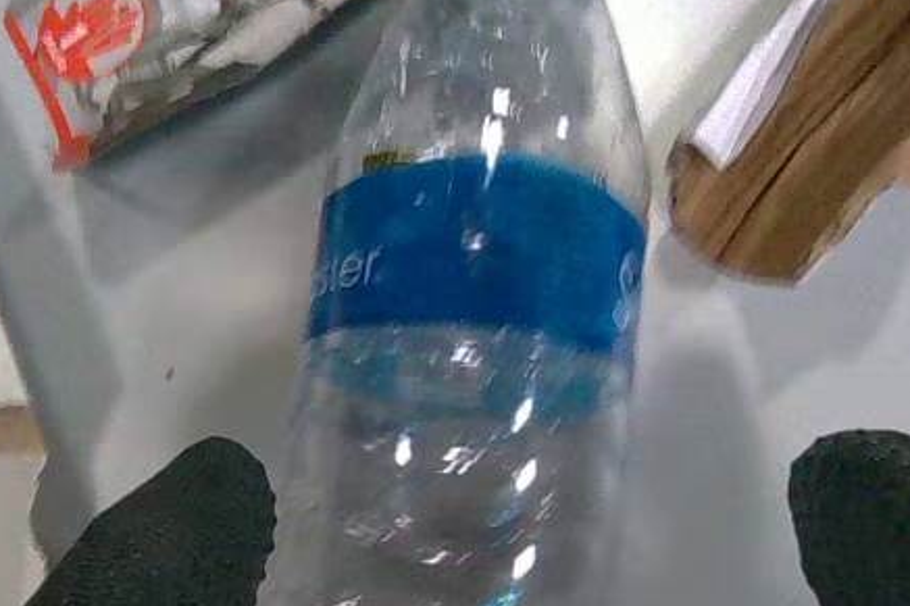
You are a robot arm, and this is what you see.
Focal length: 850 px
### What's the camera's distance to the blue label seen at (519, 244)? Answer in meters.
0.118 m.

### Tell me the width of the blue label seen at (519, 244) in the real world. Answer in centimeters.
2.4 cm.

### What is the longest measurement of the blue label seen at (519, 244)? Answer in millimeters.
50 mm.

